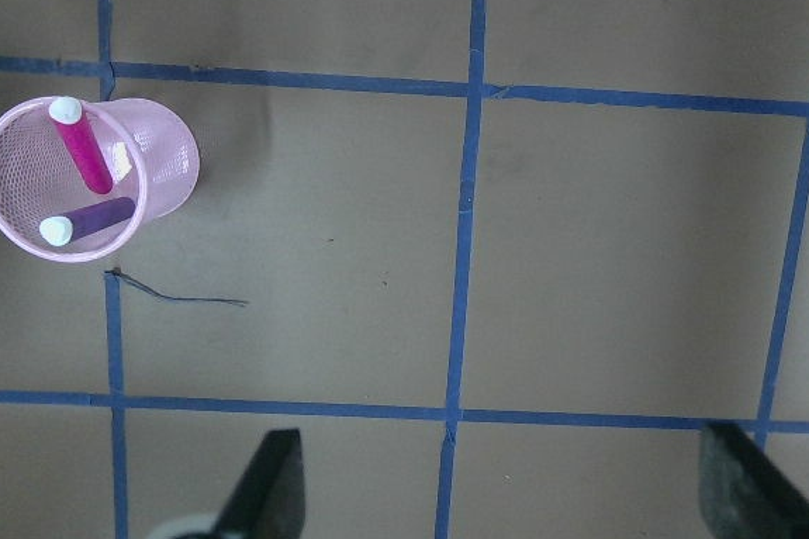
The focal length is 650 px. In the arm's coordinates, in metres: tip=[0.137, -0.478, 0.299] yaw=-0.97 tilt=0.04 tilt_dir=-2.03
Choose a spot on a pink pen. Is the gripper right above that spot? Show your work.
Pink pen: pixel (66, 111)
Where the gripper would land: (457, 228)
Offset right in the picture ≈ -0.197 m
Offset up in the picture ≈ 0.085 m
Picture right, in the arm's axes = (cos(yaw), sin(yaw)) = (cos(-0.97), sin(-0.97)) = (0.565, -0.825)
Picture up, in the arm's axes = (-sin(yaw), cos(yaw)) = (0.825, 0.565)
Move = offset right · picture right + offset up · picture up = -0.197 · (0.565, -0.825) + 0.085 · (0.825, 0.565) = (-0.041, 0.211) m
New position = tip + move = (0.137, -0.478) + (-0.041, 0.211) = (0.096, -0.267) m
Distance to move = √((-0.041)² + 0.211²) = 0.215 m
Lined up (within 0.02 m)? 0.215 ≥ 0.02, so no
